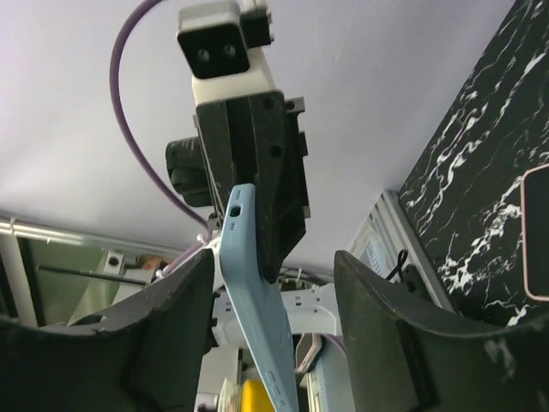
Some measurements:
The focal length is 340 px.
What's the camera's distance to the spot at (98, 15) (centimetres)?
53.3 cm

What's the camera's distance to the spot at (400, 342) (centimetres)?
6.8 cm

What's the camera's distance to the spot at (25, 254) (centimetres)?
300.9 cm

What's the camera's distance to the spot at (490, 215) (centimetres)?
45.5 cm

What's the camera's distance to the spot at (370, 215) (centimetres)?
80.0 cm

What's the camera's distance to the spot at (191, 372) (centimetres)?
10.7 cm

